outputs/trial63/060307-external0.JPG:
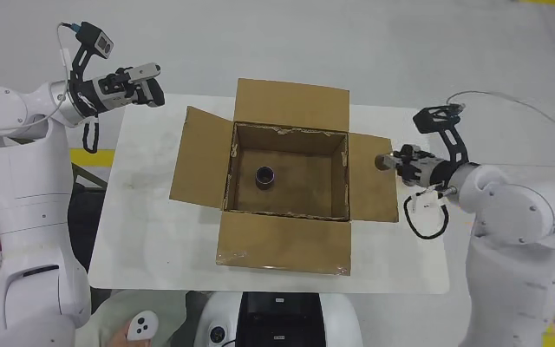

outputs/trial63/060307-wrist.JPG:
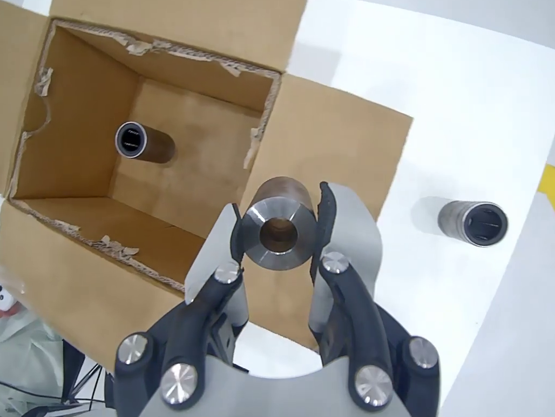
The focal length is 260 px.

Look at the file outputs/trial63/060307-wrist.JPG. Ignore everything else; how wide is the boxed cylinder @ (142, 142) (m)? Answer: 0.048 meters
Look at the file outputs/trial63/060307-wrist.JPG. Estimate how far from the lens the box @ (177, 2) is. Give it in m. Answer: 0.234 meters
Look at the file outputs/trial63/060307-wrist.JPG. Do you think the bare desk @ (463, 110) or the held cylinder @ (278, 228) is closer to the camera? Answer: the held cylinder
